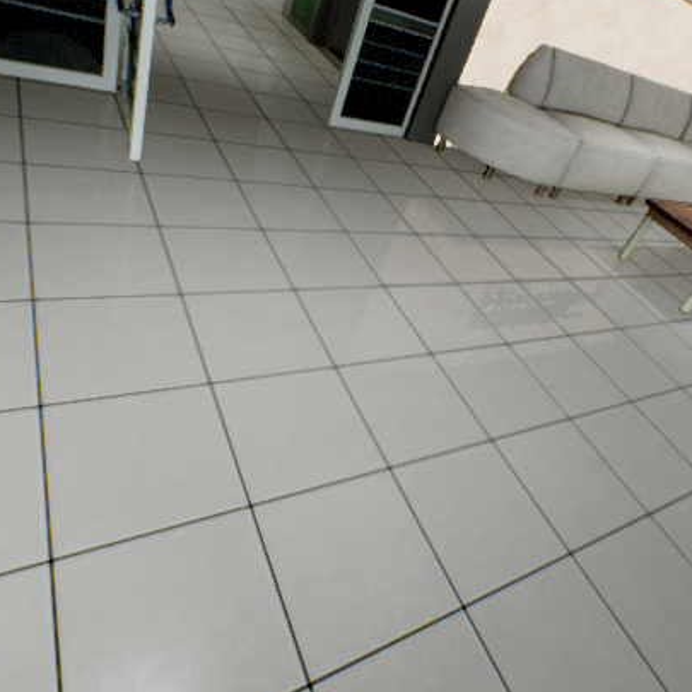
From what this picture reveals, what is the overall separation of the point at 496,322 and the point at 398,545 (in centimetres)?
148

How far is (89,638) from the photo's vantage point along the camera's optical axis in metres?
1.44

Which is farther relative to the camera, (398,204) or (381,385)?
(398,204)

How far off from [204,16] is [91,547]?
563 cm

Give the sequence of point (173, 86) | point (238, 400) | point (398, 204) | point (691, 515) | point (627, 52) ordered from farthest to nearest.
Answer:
1. point (627, 52)
2. point (173, 86)
3. point (398, 204)
4. point (691, 515)
5. point (238, 400)

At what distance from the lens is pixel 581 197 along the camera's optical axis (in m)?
4.97

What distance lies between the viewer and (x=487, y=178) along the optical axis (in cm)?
450

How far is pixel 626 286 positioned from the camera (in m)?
3.75

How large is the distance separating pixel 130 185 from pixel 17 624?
2.06 meters

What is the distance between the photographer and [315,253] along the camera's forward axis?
288 centimetres

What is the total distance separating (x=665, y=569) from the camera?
2003mm

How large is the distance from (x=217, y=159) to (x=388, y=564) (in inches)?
101

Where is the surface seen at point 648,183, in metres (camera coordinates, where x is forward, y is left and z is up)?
(5.00, -3.05, 1.64)

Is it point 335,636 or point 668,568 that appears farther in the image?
point 668,568

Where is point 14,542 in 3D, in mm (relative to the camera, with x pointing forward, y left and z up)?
(1550, 803, -469)

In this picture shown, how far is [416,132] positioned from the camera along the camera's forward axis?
458 centimetres

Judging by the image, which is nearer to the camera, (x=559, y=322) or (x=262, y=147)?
(x=559, y=322)

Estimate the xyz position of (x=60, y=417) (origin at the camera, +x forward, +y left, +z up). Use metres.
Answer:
(1.83, 0.84, -0.20)

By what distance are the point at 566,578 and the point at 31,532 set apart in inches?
62.8

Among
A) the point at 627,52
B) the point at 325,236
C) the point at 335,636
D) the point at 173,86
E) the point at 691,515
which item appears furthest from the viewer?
the point at 627,52

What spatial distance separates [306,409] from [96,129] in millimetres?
2204

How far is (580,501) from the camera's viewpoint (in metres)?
2.13

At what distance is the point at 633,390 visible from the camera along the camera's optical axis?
2796 mm
